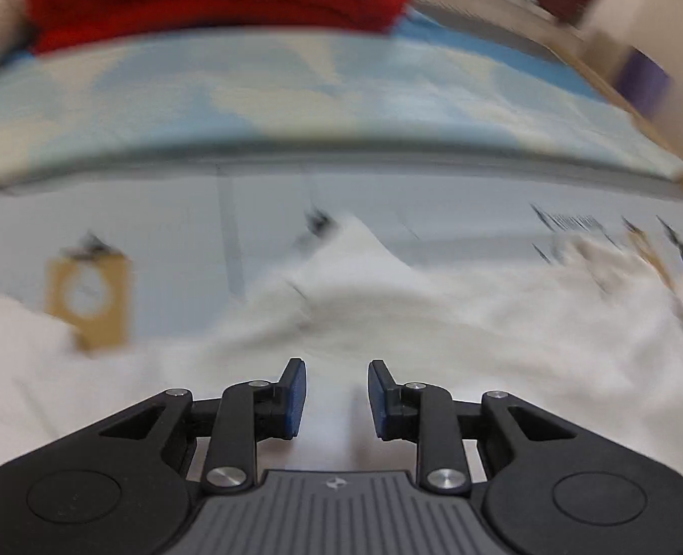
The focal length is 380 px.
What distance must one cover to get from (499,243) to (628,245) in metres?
0.221

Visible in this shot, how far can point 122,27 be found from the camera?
1.146 feet

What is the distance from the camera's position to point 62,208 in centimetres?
20.9

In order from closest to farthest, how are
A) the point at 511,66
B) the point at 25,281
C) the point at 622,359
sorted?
the point at 25,281 < the point at 622,359 < the point at 511,66

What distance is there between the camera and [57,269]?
0.184 metres

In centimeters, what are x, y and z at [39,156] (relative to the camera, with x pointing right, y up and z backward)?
(-24.9, 10.0, -22.3)

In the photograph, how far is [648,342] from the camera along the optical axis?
0.783 feet

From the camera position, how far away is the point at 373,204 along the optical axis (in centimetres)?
27.8

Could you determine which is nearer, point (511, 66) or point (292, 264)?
point (292, 264)

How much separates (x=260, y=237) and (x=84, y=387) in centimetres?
14.0

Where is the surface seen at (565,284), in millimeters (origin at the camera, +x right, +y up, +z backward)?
(188, -6, -276)

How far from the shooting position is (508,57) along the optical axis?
0.677 metres

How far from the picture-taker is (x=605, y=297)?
0.917ft

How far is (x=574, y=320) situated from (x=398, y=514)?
26.8cm

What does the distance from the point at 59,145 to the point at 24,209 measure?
0.230 ft

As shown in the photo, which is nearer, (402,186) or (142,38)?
(402,186)

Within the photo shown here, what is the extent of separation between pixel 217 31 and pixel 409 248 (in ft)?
1.309

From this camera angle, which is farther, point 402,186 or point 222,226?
point 402,186

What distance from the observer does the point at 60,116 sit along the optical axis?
0.262 metres

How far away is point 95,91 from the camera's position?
0.294 m

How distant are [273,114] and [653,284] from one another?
1.334 feet

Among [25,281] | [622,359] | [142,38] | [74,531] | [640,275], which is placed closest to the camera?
[74,531]

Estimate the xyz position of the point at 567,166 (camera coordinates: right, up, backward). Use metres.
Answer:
(0.298, 0.146, -0.415)
